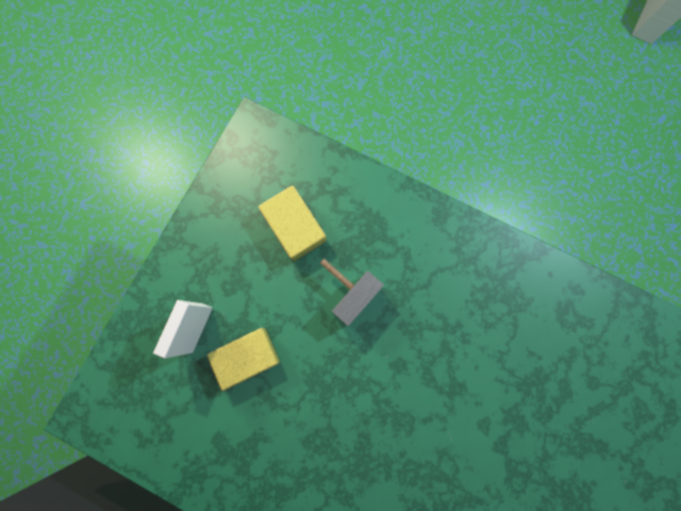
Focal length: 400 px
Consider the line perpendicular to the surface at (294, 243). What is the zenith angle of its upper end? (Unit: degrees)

0

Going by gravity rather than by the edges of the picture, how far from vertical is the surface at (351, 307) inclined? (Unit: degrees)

90

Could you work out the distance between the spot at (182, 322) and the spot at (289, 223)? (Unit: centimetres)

20

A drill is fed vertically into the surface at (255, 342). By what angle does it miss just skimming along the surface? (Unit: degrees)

90

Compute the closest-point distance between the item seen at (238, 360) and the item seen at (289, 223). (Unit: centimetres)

11

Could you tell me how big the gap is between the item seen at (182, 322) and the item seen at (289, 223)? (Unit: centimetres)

14

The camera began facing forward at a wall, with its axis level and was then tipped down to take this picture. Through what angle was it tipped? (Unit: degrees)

81

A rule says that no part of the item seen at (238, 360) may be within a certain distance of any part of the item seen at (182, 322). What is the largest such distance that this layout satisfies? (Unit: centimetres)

3

